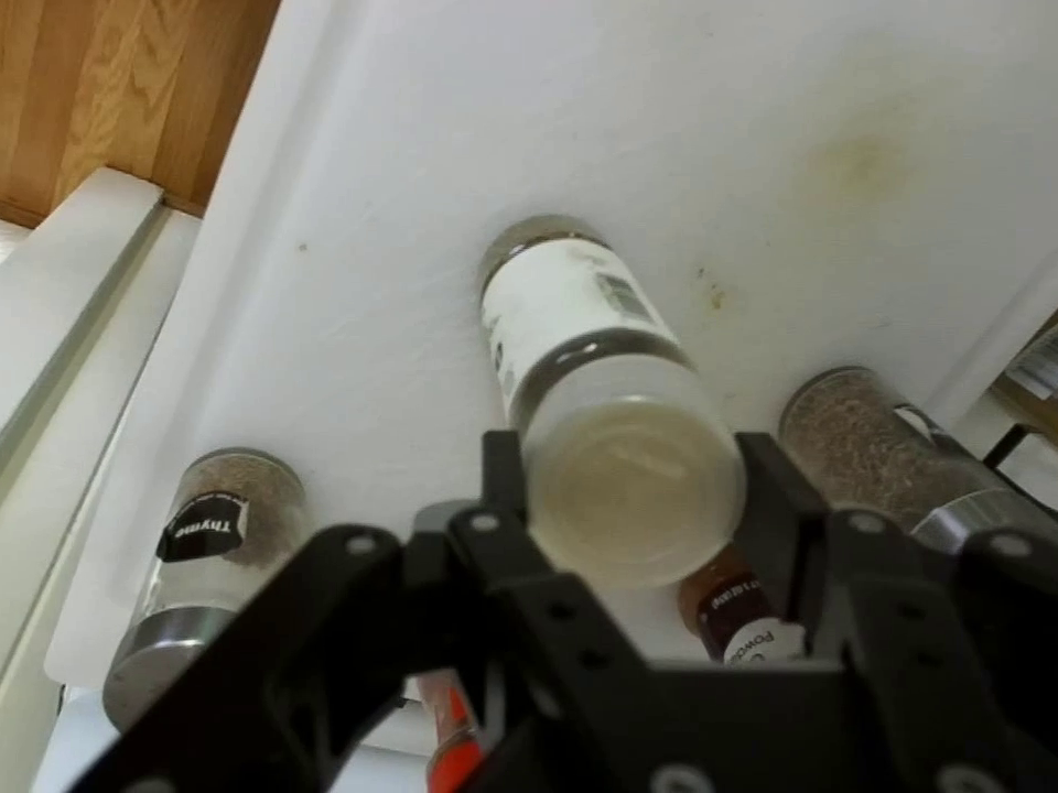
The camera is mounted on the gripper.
Side to side, the width of the bottle at (633, 464) is about 4.0 cm.
